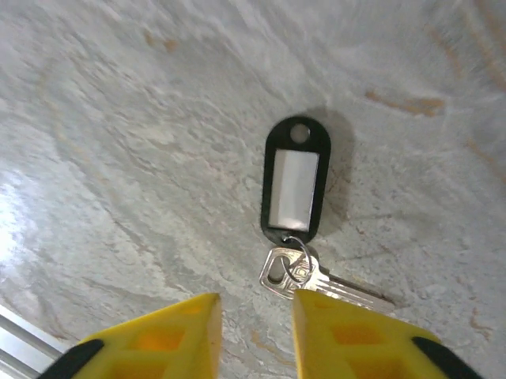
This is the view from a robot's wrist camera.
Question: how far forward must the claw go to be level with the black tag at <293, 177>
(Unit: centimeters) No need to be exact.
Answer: 3 centimeters

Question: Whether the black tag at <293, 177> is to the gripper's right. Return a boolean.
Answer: true

